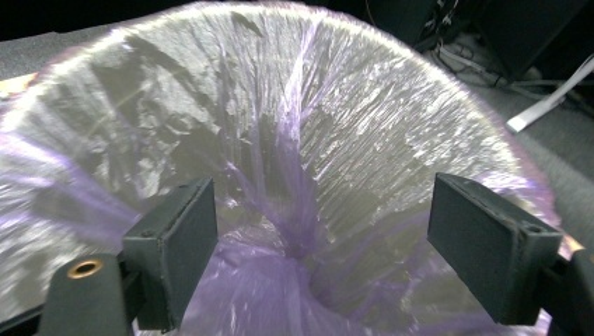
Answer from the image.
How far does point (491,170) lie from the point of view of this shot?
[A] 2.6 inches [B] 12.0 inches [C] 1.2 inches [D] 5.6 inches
D
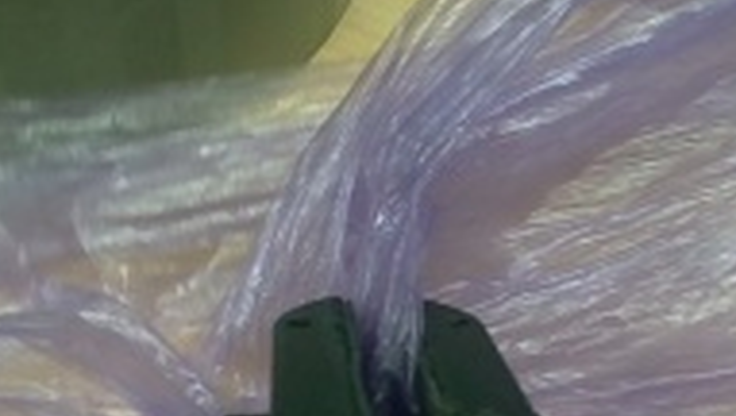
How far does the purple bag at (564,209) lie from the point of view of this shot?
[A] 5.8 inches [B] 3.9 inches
A
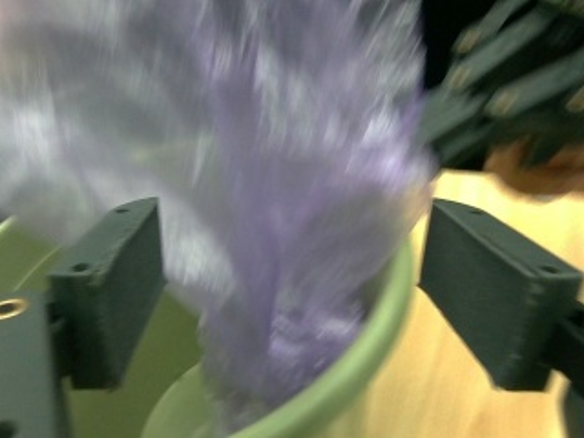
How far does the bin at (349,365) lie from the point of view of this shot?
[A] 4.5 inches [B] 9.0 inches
A
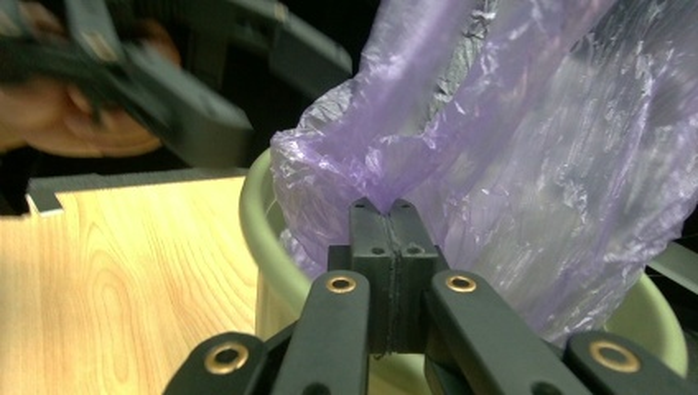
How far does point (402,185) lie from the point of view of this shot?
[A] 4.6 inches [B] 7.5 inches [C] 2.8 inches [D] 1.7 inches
A
